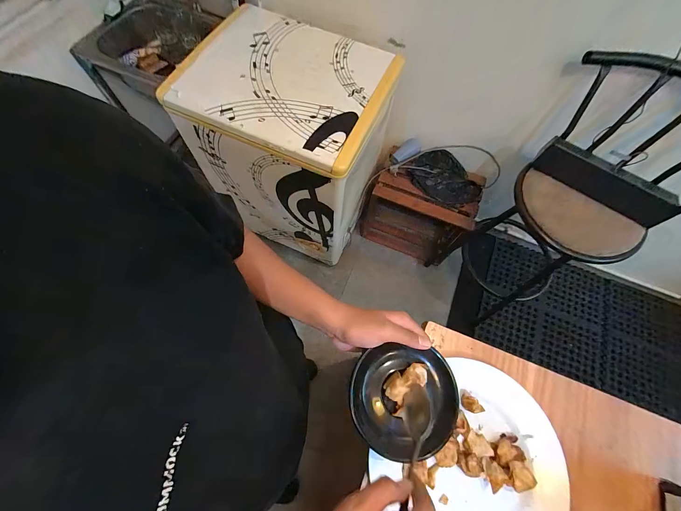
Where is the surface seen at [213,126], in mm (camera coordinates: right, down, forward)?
(-388, -395, 883)

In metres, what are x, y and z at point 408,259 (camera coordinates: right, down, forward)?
(0.368, 0.024, 1.567)

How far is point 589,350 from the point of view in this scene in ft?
4.618

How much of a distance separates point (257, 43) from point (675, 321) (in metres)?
2.118

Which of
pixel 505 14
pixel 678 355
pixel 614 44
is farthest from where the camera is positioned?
pixel 678 355

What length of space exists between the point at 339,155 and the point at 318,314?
1.808ft

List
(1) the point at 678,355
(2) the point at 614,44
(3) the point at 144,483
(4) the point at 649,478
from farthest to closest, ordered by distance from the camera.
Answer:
(1) the point at 678,355, (2) the point at 614,44, (4) the point at 649,478, (3) the point at 144,483

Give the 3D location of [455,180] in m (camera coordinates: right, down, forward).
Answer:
(0.487, -0.319, 1.224)

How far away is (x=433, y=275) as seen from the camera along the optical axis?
152.2 cm

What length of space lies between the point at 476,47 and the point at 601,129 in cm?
51.0

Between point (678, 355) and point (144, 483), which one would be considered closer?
point (144, 483)

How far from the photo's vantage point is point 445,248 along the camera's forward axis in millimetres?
1548

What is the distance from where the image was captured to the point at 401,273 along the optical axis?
5.072 feet

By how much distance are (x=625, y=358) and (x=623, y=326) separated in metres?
0.153

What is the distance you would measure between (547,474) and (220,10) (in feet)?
5.537

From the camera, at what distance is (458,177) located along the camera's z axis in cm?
122.6

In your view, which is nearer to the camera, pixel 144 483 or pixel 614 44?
pixel 144 483

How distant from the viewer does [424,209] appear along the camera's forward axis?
121.1 centimetres

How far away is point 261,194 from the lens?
3.781 ft

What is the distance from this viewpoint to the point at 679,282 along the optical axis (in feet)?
6.062

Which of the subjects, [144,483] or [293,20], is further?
[293,20]

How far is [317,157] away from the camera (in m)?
0.806

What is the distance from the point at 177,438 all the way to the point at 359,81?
113.5 centimetres
